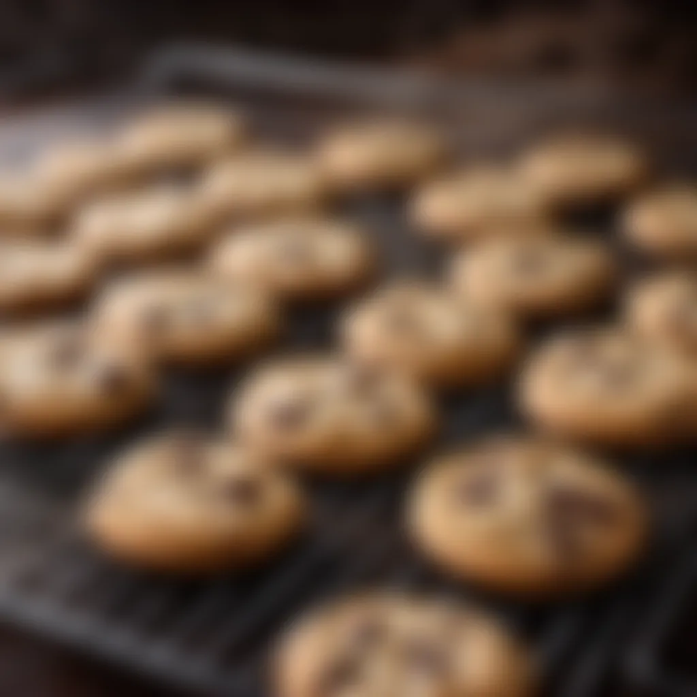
The camera is separated from the cookie near [527, 519] by 25.0 in.
distance from the cookie near [527, 519] to the chocolate chip near [580, 506] is roughly 0.7 in
In this image, the depth of point [118, 361] is roughly 28.9 in.
From the lens, point [215, 452] is about 26.6 in away.
Seen from the camera, of point [8, 488] and point [335, 335] the further one is point [335, 335].
The camera is separated from the chocolate chip near [580, 506] by 25.2 in.
